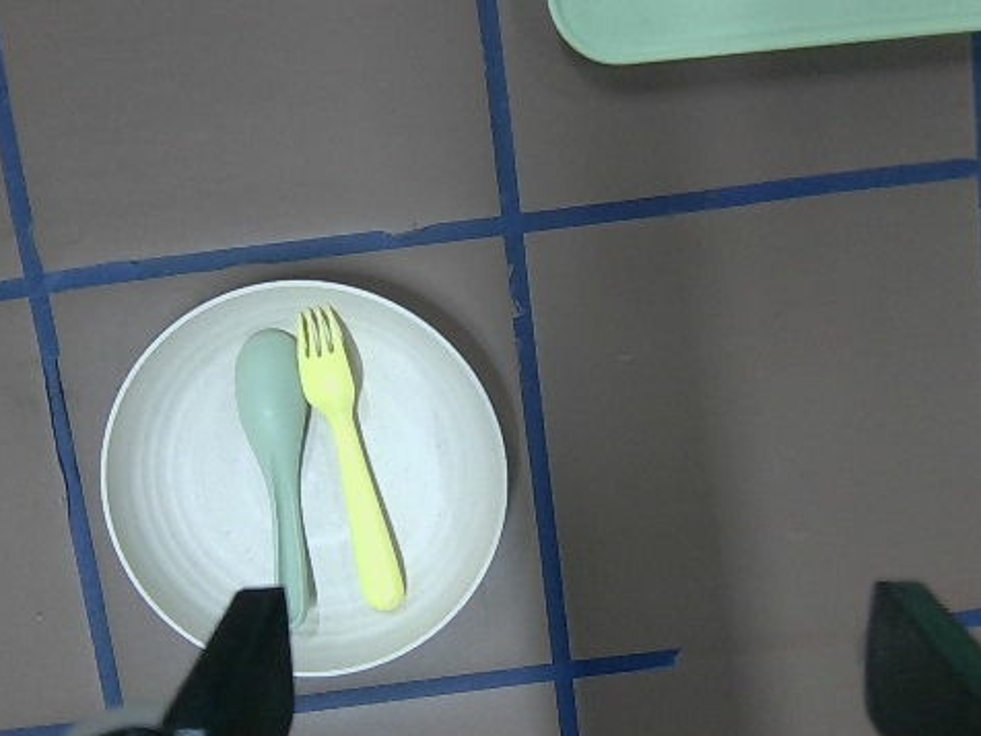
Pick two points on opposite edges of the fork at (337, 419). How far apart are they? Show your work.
Actual size ≈ 15.4 cm
Edge pixels: (311, 311), (383, 609)
Apparent size = √((383 - 311)² + (609 - 311)²) = 307 px
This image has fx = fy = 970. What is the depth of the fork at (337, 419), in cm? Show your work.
Distance = focal length × actual size / apparent size = 970 × 15.4 / 307 = 48.7 cm
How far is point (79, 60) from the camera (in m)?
0.461
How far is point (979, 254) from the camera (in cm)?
48.2
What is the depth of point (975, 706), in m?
0.110
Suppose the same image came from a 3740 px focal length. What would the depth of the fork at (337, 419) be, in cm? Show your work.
Distance = focal length × actual size / apparent size = 3740 × 15.4 / 307 = 187.6 cm
